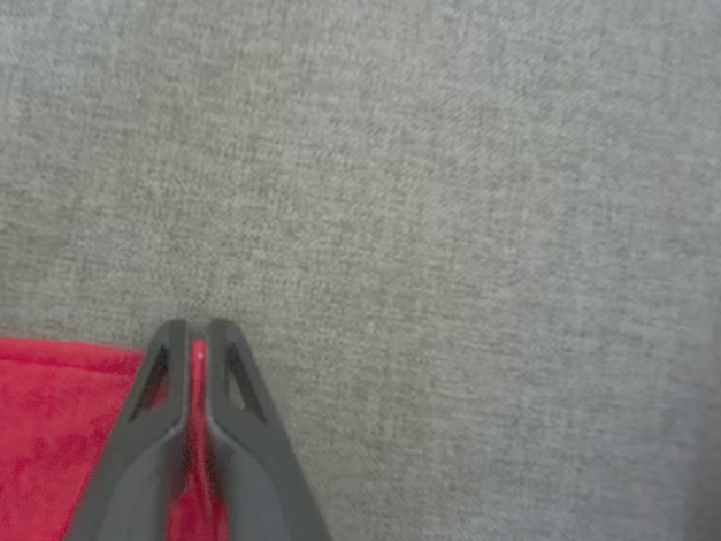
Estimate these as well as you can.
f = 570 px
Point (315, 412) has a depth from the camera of 0.10 m.
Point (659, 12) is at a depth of 0.12 m.
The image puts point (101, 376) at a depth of 0.09 m.
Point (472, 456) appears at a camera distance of 0.11 m.
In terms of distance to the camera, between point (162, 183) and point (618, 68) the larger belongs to point (618, 68).
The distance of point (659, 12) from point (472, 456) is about 0.09 m.
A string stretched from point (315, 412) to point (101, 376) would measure 0.04 m.
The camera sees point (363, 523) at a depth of 0.10 m.
